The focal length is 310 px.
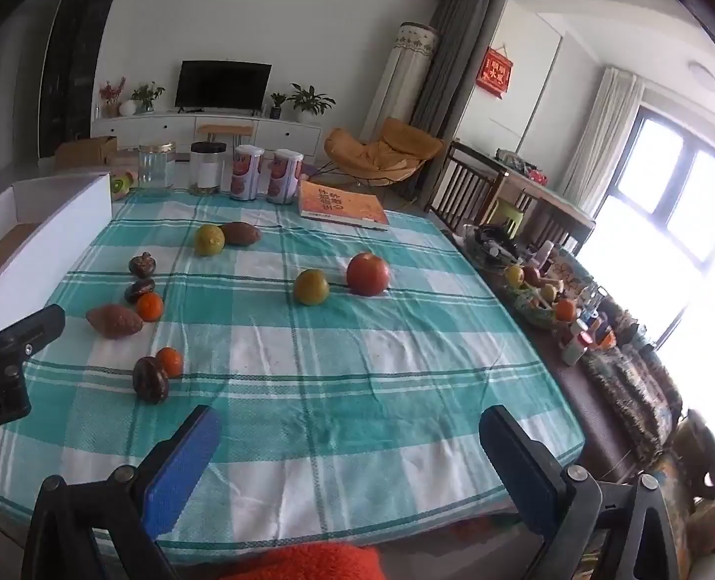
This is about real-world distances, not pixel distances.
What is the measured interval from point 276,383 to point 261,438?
6.8 centimetres

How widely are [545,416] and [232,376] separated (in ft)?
1.467

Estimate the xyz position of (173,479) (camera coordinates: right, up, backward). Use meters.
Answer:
(-0.054, -0.054, -0.064)

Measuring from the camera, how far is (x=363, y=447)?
0.908 ft

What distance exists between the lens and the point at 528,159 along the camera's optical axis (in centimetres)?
253.4

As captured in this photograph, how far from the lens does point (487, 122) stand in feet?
7.281

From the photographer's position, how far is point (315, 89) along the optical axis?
2.461 m

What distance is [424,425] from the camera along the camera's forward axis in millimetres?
317

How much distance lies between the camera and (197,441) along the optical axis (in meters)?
0.084

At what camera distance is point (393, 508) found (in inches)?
9.04

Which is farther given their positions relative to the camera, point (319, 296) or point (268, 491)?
point (319, 296)

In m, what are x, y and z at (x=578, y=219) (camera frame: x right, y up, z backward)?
(1.939, 0.669, -2.122)

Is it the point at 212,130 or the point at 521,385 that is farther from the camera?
the point at 212,130

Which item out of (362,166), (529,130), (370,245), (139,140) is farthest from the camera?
(529,130)

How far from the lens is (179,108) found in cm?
217.9

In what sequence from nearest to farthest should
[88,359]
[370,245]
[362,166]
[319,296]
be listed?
[88,359] < [319,296] < [370,245] < [362,166]

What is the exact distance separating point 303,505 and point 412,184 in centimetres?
263.0

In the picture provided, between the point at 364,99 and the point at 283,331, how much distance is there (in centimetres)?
299.9

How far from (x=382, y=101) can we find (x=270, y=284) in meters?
2.734

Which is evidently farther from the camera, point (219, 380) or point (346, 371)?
point (346, 371)

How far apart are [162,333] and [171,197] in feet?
1.358

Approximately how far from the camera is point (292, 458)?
24.5cm

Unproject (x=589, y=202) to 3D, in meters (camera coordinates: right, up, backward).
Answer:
(2.348, 0.951, -2.351)
